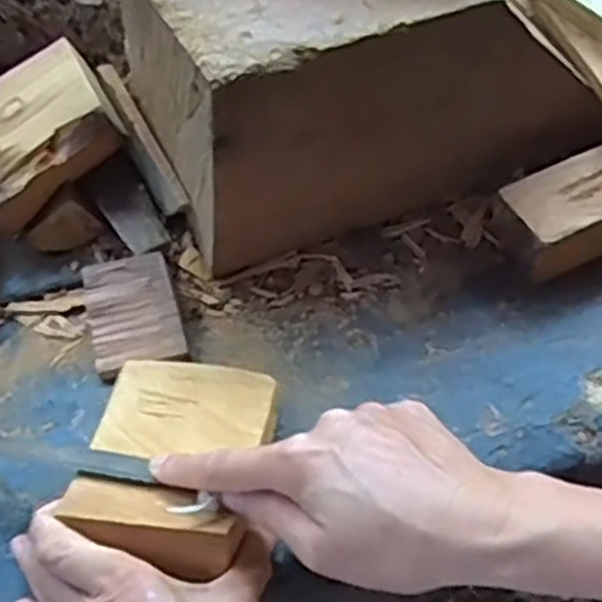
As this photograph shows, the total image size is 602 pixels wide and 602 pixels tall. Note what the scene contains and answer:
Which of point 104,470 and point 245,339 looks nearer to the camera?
point 104,470

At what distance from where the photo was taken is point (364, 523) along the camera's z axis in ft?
1.101

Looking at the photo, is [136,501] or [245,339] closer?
[136,501]

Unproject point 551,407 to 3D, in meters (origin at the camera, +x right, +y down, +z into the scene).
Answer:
(0.144, 0.061, 0.473)

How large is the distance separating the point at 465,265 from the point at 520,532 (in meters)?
0.242

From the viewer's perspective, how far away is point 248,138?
17.31 inches

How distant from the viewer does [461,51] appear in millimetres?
454

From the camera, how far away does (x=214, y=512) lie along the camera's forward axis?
0.391 meters

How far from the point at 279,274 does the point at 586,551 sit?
0.889 feet

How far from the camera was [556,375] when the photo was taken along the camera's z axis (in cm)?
48.4

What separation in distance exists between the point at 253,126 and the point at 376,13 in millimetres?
88

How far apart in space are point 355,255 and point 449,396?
11.4 cm

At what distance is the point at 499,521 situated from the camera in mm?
326

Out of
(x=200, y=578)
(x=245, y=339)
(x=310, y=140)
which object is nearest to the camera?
(x=200, y=578)

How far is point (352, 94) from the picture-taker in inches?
17.60

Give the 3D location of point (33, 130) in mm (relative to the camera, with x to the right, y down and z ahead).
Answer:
(-167, -107, 512)

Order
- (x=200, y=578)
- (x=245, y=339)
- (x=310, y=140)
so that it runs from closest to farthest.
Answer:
(x=200, y=578), (x=310, y=140), (x=245, y=339)

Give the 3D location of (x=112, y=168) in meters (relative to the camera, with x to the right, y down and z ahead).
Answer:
(-0.128, -0.091, 0.559)

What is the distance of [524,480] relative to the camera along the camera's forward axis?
0.343 m

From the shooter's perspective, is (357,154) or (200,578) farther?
(357,154)

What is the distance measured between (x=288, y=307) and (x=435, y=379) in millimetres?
103

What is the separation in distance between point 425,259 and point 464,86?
11.6 cm

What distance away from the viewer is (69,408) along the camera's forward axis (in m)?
0.490
